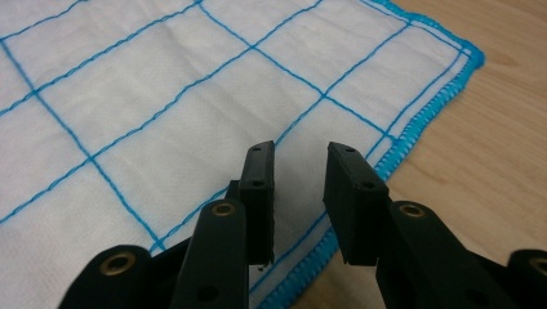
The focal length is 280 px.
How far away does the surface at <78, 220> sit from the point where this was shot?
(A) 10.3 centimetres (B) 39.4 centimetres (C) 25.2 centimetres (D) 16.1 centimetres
(A)
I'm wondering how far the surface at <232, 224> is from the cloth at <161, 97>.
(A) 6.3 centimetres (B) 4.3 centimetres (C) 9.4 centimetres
(C)
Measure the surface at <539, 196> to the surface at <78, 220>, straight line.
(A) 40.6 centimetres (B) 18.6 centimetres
(B)
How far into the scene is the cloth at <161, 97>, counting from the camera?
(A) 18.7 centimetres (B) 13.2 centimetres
(B)
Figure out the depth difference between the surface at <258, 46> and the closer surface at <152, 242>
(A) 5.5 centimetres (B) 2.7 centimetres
(A)
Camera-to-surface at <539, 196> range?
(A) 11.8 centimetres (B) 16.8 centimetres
(A)
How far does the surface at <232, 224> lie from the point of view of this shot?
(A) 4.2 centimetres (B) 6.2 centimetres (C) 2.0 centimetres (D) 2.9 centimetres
(B)
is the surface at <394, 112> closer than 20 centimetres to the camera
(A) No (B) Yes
(B)
